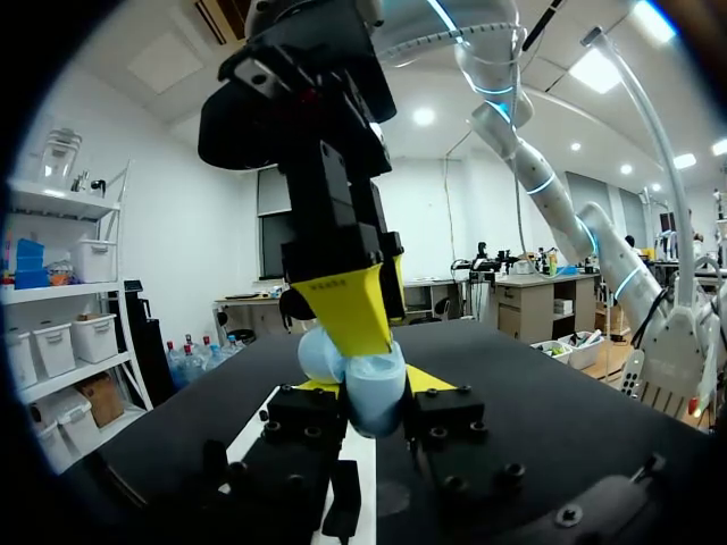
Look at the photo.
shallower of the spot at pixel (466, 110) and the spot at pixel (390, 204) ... The spot at pixel (466, 110).
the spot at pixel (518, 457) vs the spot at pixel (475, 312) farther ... The spot at pixel (475, 312).
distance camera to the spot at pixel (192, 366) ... 4.1 feet.
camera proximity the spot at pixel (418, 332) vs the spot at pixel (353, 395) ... The spot at pixel (353, 395).
